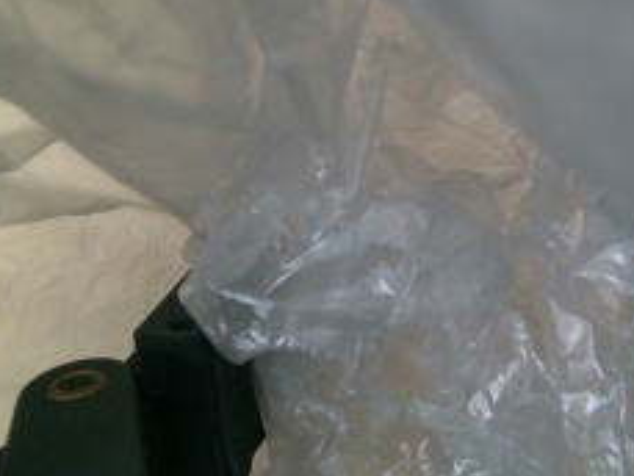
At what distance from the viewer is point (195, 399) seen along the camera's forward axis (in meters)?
0.07

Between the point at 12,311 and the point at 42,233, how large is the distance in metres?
0.04

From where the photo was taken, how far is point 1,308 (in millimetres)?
288

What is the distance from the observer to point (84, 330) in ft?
0.92

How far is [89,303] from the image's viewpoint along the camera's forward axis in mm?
282

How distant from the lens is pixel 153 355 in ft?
0.24

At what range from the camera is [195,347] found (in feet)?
0.24

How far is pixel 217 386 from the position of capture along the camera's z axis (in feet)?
0.24

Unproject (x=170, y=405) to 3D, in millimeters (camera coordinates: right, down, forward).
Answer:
(-17, 20, 75)

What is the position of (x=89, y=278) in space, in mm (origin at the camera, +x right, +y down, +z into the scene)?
(-97, 18, 284)

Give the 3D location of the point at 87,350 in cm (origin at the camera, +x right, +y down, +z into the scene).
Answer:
(-9.6, 4.8, 27.8)

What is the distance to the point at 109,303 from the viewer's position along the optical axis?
281 millimetres

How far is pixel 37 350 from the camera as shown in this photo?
0.926 feet
